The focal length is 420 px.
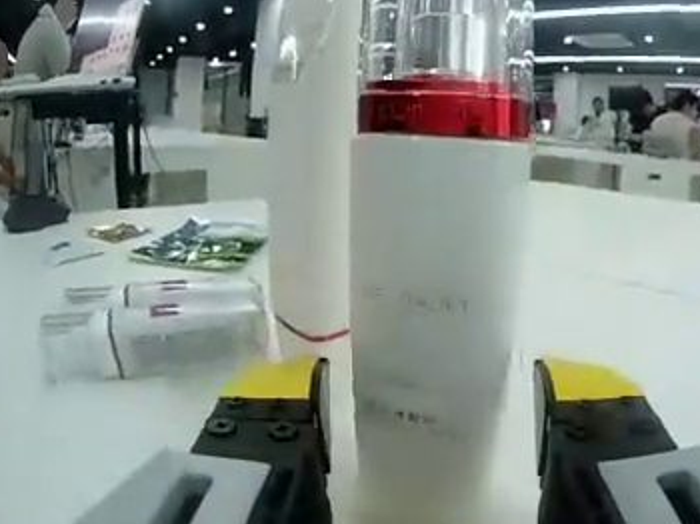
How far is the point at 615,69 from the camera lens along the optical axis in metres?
3.788

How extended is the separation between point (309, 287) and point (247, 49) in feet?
17.446

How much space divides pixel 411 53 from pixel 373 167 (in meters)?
0.029

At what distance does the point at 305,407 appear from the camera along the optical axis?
0.303 ft

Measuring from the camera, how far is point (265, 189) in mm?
2105

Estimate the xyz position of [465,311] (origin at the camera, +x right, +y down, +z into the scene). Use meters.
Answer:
(0.028, 0.013, 0.101)

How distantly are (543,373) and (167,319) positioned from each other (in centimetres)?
16.6

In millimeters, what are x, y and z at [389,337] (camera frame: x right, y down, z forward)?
(10, 20, 109)

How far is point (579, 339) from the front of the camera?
0.226 meters

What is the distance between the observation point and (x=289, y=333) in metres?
0.187

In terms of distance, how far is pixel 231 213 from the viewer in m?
0.531

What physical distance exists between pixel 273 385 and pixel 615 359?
7.47 inches

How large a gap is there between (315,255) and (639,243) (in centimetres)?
41.9

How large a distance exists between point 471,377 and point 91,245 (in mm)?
400

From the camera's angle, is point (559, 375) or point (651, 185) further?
point (651, 185)

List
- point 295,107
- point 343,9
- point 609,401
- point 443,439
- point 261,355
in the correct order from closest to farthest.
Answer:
point 609,401, point 443,439, point 343,9, point 295,107, point 261,355

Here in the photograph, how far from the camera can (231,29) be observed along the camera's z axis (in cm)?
463.8

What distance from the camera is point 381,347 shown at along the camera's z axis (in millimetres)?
112

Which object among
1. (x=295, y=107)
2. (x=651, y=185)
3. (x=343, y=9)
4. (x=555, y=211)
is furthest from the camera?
(x=651, y=185)

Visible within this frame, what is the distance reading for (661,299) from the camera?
262mm

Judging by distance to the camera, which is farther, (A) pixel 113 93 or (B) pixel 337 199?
(A) pixel 113 93

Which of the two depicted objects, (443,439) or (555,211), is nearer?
(443,439)

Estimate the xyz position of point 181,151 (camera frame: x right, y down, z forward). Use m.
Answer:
(-0.814, -0.479, 1.841)
